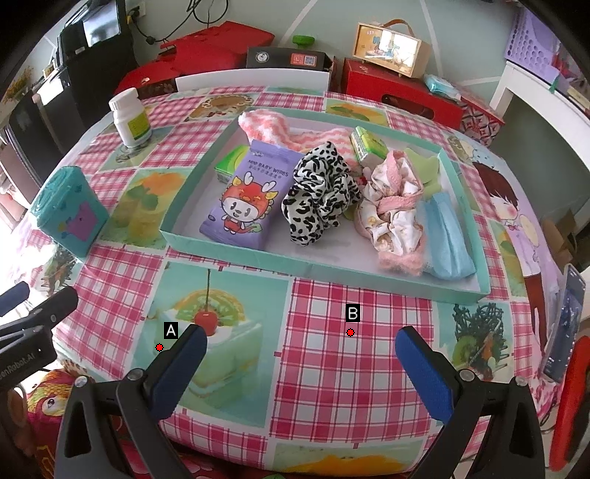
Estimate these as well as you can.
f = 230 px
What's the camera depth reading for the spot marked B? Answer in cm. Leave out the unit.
15.9
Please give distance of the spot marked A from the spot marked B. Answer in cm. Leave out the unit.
14.8
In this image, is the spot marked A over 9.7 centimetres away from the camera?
yes
